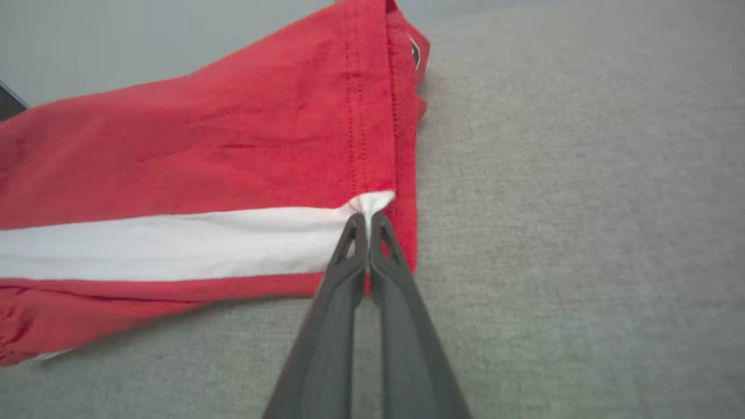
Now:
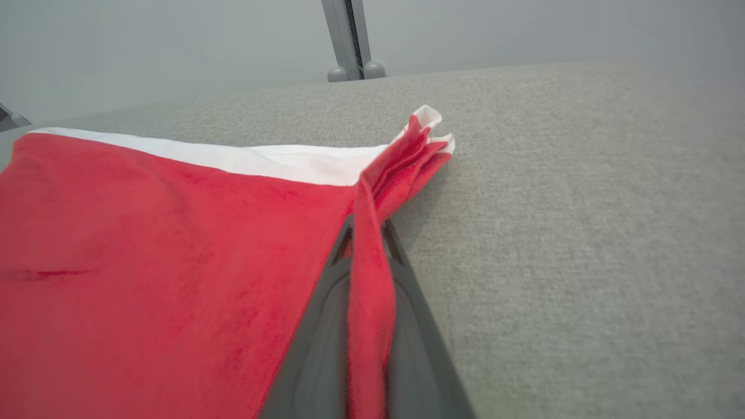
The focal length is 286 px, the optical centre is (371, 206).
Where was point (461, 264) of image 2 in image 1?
[471, 96]
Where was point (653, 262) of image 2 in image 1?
[613, 76]
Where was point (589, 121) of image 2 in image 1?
[563, 20]
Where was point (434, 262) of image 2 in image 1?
[451, 99]
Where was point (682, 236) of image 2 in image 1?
[635, 63]
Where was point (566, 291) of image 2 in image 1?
[549, 97]
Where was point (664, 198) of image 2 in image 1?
[621, 48]
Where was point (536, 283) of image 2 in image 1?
[528, 96]
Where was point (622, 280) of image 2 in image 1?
[591, 87]
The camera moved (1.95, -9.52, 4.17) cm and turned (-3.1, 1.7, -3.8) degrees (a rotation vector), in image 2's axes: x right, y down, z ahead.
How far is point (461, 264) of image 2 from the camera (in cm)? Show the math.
In image 1: (471, 96)
Lens distortion: small
Corrected for the turn = (471, 96) rotated by (3.1, -1.7, 3.8) degrees = (471, 86)
Parallax in y = 86 - 264 = -178 px
Pixels from centre = 86 - 206 = -120 px
Depth = (focal length * move down - pixels from centre * move ahead) / parallax = (286 * (-9.52) - (-120) * 4.17) / (-178) = (-2722.72 - (-500.4)) / (-178) = -2222.32 / (-178) = 12.5 cm
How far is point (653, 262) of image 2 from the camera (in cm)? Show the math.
In image 1: (613, 76)
Lens distortion: too large to triangulate
Estimated depth: about 11.3 cm
